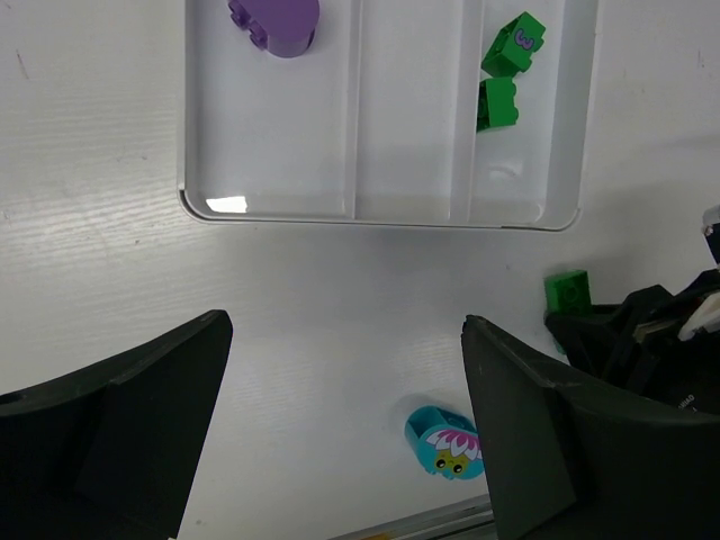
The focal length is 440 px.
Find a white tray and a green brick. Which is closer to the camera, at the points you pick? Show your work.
White tray: pixel (351, 132), depth ≈ 30.6 cm
Green brick: pixel (566, 289), depth ≈ 34.6 cm
Depths: 30.6 < 34.6
Closer: white tray
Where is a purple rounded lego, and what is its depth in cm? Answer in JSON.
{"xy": [281, 27], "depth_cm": 25.9}
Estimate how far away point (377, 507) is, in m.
0.361
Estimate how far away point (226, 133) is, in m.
0.291
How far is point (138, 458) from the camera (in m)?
0.092
